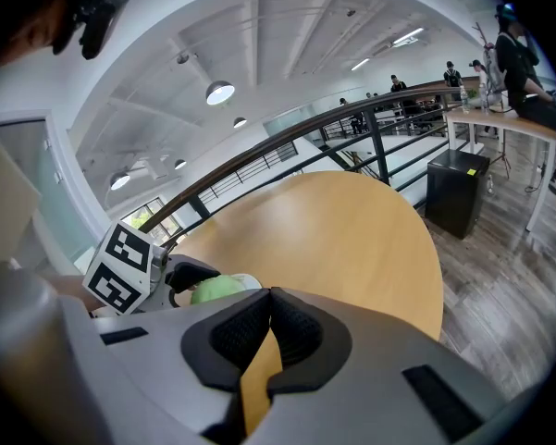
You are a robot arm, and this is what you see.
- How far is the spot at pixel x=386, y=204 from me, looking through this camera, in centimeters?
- 24.2 cm or so.
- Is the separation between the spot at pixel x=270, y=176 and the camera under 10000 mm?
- yes
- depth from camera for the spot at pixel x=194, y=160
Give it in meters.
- Roughly 5.759 m from the viewpoint.
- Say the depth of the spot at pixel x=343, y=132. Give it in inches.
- Looks like 202.2 in.
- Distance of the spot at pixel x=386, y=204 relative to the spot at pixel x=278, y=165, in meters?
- They're about 6.659 m apart.
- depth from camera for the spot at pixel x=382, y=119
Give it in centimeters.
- 336.6 cm or so.
